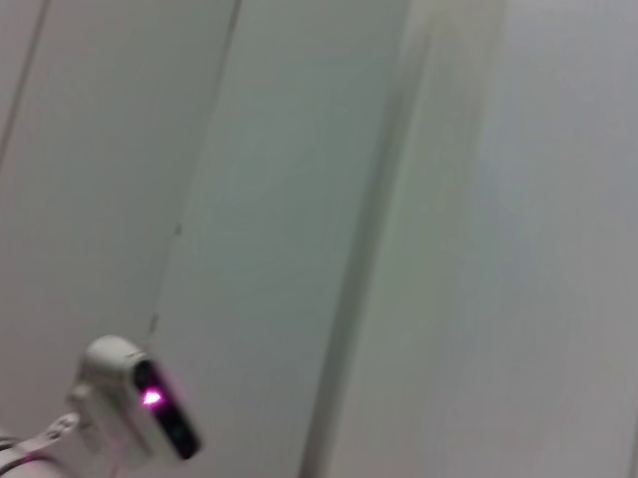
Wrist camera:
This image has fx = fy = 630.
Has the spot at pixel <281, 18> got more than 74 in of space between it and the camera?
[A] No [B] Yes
[A] No
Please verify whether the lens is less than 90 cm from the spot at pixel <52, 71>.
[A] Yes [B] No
[B] No
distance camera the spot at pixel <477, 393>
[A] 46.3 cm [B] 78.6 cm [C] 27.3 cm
[B] 78.6 cm
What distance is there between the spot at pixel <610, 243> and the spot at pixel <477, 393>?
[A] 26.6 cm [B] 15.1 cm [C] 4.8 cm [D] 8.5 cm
[A] 26.6 cm
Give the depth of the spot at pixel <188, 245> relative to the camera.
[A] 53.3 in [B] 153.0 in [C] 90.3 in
[A] 53.3 in
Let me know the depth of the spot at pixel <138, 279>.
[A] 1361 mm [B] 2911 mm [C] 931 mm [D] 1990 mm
[A] 1361 mm
